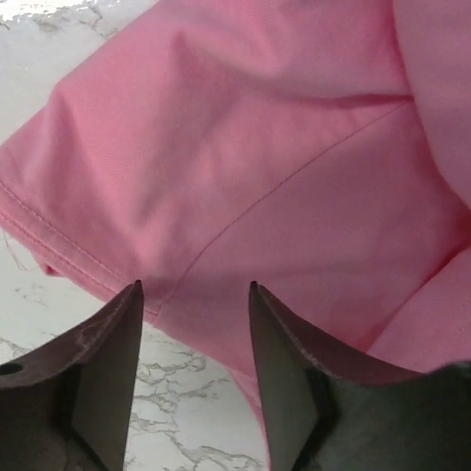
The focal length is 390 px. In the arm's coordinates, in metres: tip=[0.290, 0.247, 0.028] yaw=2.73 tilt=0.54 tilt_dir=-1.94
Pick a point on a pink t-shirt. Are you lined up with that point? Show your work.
Pink t-shirt: at (283, 152)
Where the gripper would land: (195, 285)
Gap right in the image ~ 0.032 m
Gap up in the image ~ 0.052 m
Image right, in the arm's axes = (cos(yaw), sin(yaw)) = (cos(2.73), sin(2.73)) = (-0.916, 0.400)
Image up, in the arm's axes = (-sin(yaw), cos(yaw)) = (-0.400, -0.916)
Move = gap right * image right + gap up * image up = 0.032 * (-0.916, 0.400) + 0.052 * (-0.400, -0.916) = (-0.050, -0.035) m
New position = tip + move = (0.290, 0.247) + (-0.050, -0.035) = (0.240, 0.212) m
Distance to move = sqrt((-0.050)**2 + (-0.035)**2) = 0.061 m
Lined up (within 0.02 m)? 0.061 >= 0.02, so no
